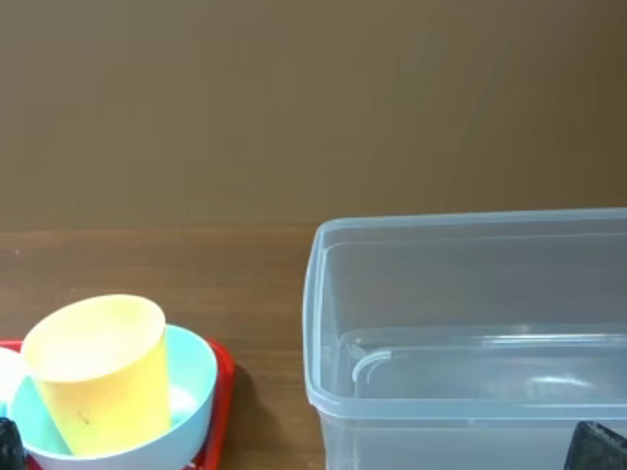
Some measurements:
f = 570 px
the tub @ (579, 366)/the cup @ (100, 371) closer to camera	The cup.
the spot at (462, 143) z distance from camera	0.595 metres.
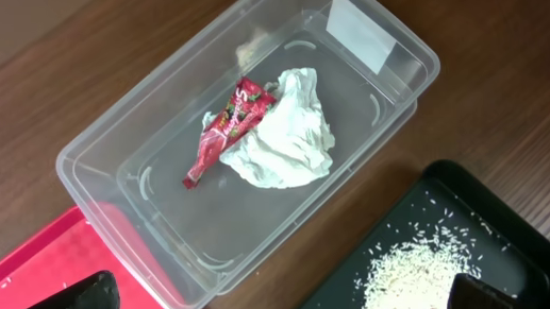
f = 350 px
the spot at (336, 292) z distance from camera	0.356 metres.
